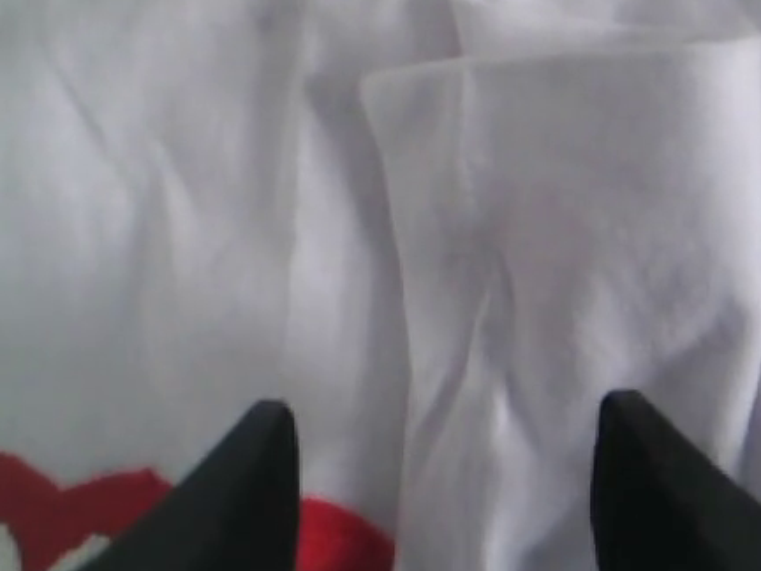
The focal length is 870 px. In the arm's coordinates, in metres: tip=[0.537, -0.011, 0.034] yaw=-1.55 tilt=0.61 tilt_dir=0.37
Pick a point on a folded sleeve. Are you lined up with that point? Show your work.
Folded sleeve: at (591, 192)
Where the gripper would land if lowered vertically: (473, 451)
Gap right in the image ~ 0.021 m
Gap up in the image ~ 0.044 m
Image right, in the arm's axes = (cos(yaw), sin(yaw)) = (cos(-1.55), sin(-1.55)) = (0.021, -1.000)
Image up, in the arm's axes = (-sin(yaw), cos(yaw)) = (1.000, 0.021)
Move = gap right * image right + gap up * image up = 0.021 * (0.021, -1.000) + 0.044 * (1.000, 0.021) = (0.044, -0.020) m
Goal = tip + move = (0.537, -0.011) + (0.044, -0.020) = (0.581, -0.031) m
Length of the move = sqrt(0.044**2 + (-0.020)**2) = 0.048 m
Lined up (within 0.02 m)? 0.048 >= 0.02, so no
